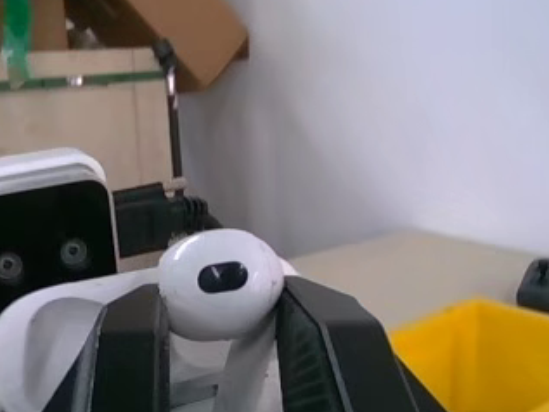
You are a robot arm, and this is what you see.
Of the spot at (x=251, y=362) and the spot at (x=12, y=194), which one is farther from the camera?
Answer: The spot at (x=12, y=194).
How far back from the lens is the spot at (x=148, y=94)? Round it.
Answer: 109cm.
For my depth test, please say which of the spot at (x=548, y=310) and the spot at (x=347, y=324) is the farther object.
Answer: The spot at (x=548, y=310).
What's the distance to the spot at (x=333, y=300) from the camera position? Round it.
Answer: 9cm.
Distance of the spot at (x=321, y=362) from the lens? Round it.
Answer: 7cm.
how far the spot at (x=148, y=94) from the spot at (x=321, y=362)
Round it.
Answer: 106cm.
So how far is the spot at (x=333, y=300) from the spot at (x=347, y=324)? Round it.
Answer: 1cm.
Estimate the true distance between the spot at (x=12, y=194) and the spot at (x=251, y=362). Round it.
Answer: 10cm.
